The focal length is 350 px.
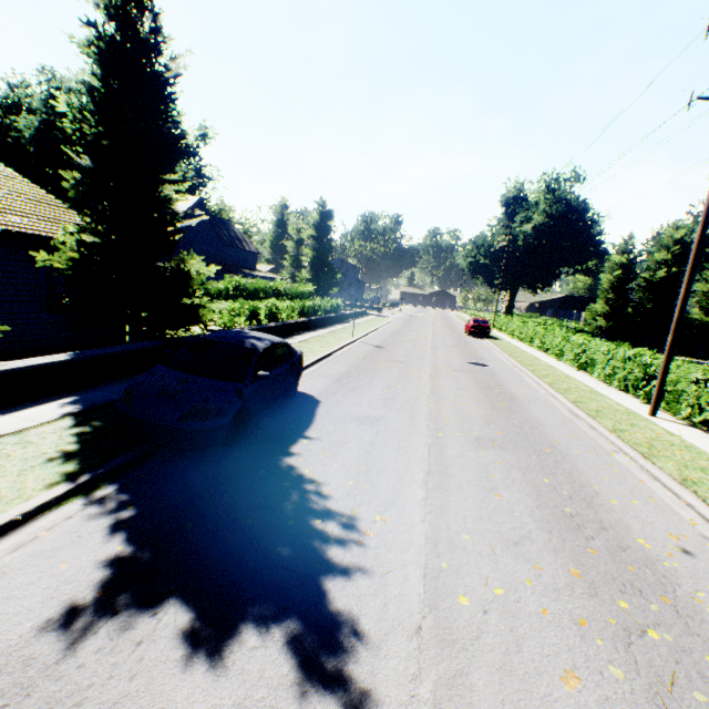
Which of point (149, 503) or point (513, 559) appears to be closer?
point (513, 559)

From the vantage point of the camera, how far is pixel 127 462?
17.3 feet

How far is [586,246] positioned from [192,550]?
70.0 meters

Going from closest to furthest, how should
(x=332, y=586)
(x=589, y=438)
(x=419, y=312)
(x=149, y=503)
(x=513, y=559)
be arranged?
1. (x=332, y=586)
2. (x=513, y=559)
3. (x=149, y=503)
4. (x=589, y=438)
5. (x=419, y=312)

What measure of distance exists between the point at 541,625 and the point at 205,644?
9.91 ft

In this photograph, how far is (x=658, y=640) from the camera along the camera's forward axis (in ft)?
11.0

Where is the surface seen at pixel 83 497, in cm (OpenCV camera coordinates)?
(-341, 181, 446)

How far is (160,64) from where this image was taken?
9.62 metres

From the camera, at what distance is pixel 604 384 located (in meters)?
15.4

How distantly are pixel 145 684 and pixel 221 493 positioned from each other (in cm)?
239

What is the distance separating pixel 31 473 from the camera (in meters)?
4.64

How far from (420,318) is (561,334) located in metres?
28.4

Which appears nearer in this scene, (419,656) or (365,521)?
(419,656)

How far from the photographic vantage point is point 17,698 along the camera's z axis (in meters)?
2.37

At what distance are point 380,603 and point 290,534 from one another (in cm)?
130

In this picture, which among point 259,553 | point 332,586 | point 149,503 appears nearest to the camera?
point 332,586

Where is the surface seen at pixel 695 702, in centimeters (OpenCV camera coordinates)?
(271, 278, 282)

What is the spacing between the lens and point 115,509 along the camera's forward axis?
4320 millimetres

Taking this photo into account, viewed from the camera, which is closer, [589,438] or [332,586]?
[332,586]

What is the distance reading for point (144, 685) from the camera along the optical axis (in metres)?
2.52

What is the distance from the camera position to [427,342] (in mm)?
23750

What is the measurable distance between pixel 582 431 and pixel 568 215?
54037mm

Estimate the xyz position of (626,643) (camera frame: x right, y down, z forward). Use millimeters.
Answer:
(2514, 2668, 3277)
